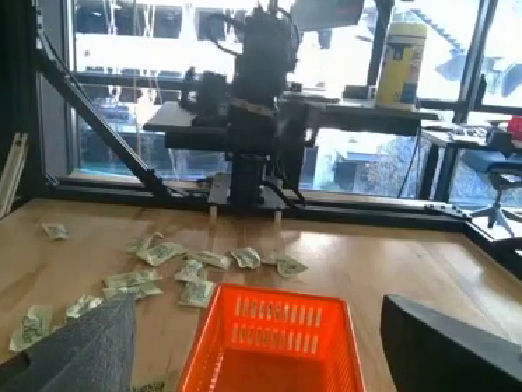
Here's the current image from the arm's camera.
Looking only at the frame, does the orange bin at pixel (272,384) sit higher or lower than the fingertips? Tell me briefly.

The orange bin at pixel (272,384) is lower in the frame.

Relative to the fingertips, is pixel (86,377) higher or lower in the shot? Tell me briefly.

In the shot, pixel (86,377) appears lower than the fingertips.

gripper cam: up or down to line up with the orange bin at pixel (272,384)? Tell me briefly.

Head down to aim at the orange bin at pixel (272,384).

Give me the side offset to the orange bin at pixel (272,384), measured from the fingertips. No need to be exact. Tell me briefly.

3 centimetres to the right or so.

